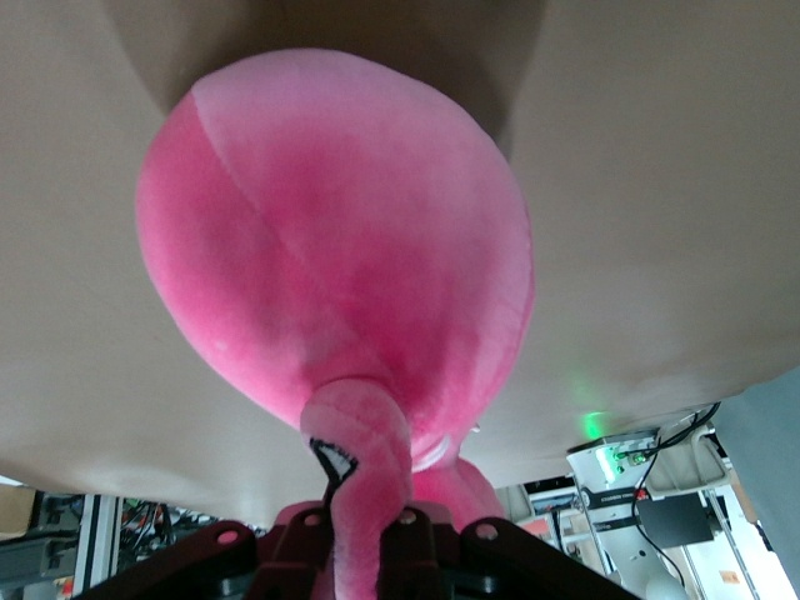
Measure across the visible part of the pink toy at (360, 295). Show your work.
Physical size: about 12.6 cm
Edges: (223, 376), (523, 200)
Size in pixels = sqrt((523 - 223)^2 + (376 - 200)^2) = 348 px
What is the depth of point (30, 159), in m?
0.206
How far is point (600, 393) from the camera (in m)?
0.759
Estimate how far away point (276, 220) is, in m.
0.143
